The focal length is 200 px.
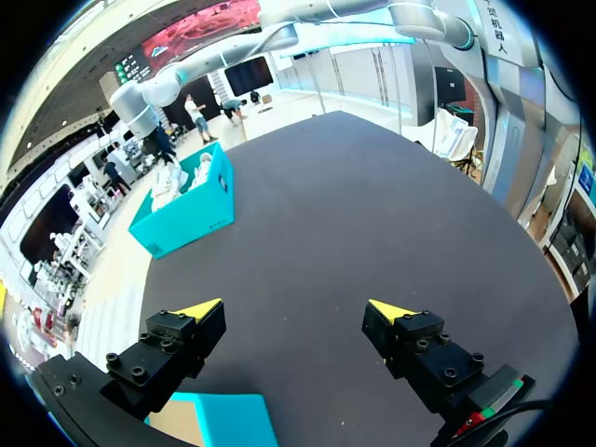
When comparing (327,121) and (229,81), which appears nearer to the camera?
(327,121)

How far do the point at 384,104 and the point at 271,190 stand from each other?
12.899 ft

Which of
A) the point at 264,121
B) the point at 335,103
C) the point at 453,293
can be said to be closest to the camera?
the point at 453,293

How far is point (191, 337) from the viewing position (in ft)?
0.222

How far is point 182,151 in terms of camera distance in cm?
484.2

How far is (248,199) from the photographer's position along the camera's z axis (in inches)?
22.10

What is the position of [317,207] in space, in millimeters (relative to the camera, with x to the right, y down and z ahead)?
(49, -49, 458)

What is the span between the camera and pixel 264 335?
0.283 metres

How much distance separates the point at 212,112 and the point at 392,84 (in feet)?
20.659

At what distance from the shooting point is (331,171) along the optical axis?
21.37 inches

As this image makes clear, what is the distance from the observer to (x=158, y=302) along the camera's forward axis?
0.384 m

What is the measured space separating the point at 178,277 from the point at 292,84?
784.8 centimetres

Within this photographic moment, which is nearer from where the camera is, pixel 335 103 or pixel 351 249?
pixel 351 249

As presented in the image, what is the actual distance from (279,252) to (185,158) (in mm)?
592

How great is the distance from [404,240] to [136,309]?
2251 millimetres

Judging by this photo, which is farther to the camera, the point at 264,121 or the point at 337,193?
the point at 264,121

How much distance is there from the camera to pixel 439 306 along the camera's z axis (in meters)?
0.229

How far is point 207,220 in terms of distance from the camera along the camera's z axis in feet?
1.557

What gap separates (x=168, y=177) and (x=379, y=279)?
2.070ft

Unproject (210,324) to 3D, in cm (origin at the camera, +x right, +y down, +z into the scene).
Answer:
(-4.5, 5.1, 8.9)

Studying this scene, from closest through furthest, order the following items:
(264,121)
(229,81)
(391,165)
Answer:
(391,165) < (264,121) < (229,81)

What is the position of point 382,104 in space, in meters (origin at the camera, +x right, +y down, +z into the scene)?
(1.761, -2.518, 3.167)

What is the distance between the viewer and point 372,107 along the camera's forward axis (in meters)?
3.247
